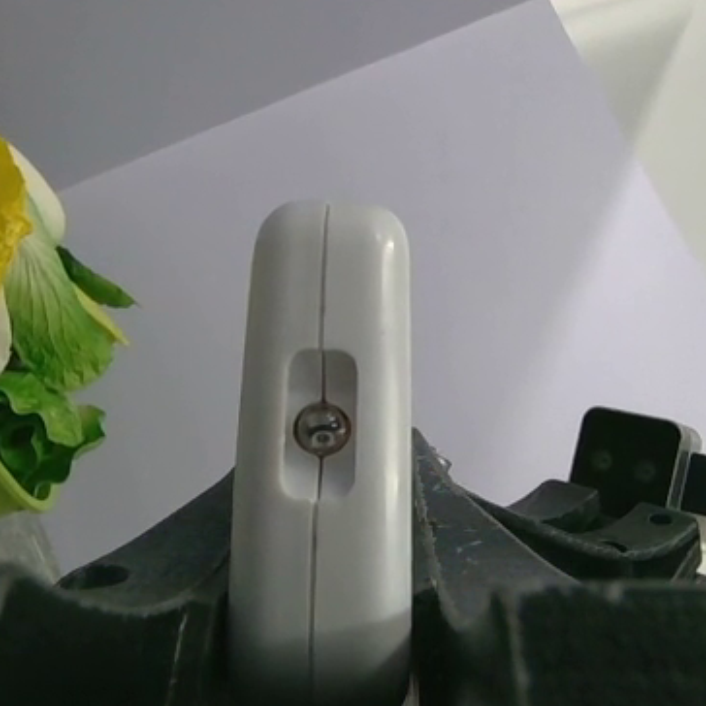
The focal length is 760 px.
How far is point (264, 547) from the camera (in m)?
0.066
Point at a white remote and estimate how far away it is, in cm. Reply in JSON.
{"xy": [322, 458], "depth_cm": 7.4}
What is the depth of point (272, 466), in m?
0.068
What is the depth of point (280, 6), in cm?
85.5
